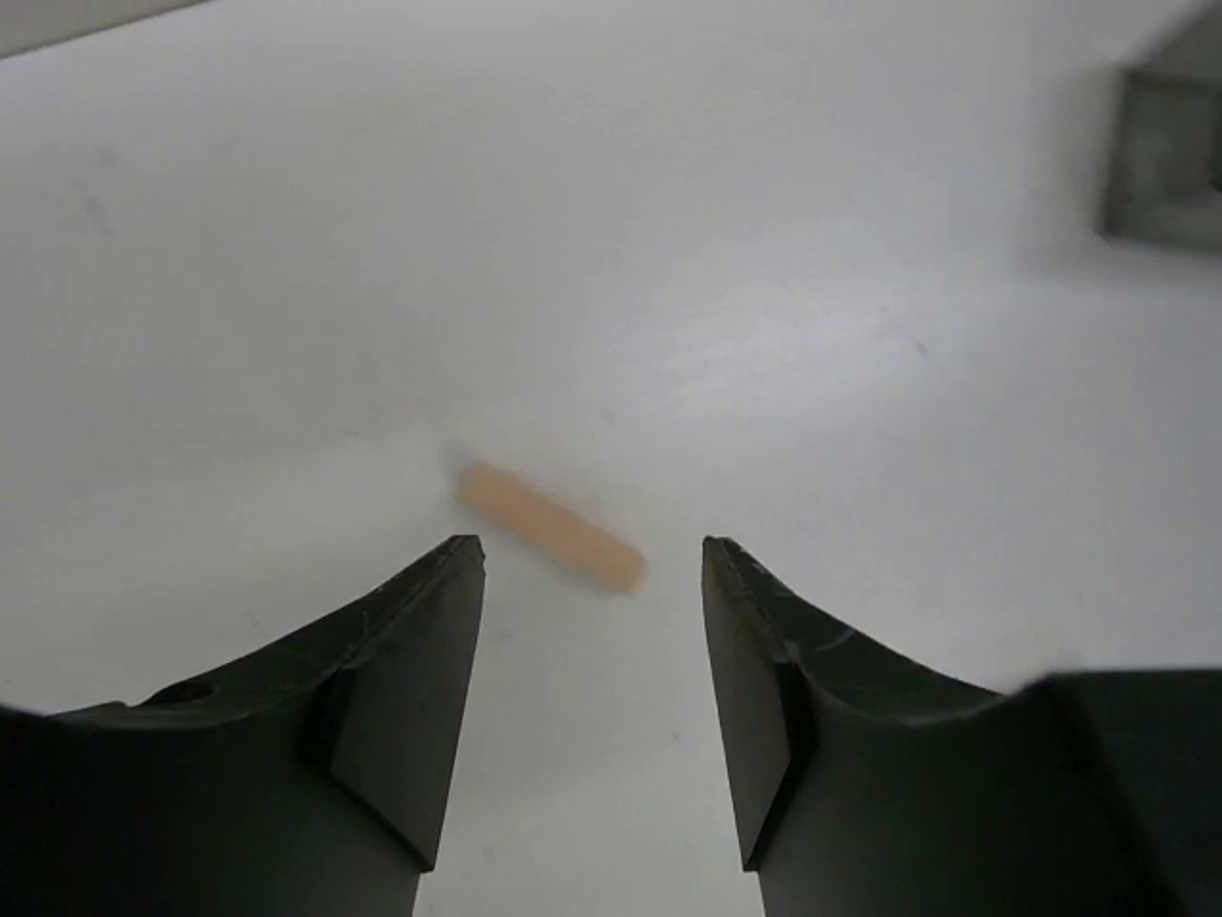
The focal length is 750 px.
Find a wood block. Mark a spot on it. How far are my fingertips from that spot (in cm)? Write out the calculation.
Where the fingertips would meet: pixel (587, 550), depth ≈ 14.9 cm
Wood block: pixel (493, 491), depth ≈ 29.3 cm
Forward = object depth − fingertip depth = 29.3 − 14.9 = 14.4 cm
Right of the fingertips ≈ -4.2 cm
Down from the fingertips ≈ -0.7 cm
Distance = √(forward² + right² + down²) = √(14.4² + (-4.2)² + (-0.7)²) = 15.0 cm
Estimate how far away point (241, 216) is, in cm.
28.9
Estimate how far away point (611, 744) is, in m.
0.299
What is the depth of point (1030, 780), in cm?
3.7
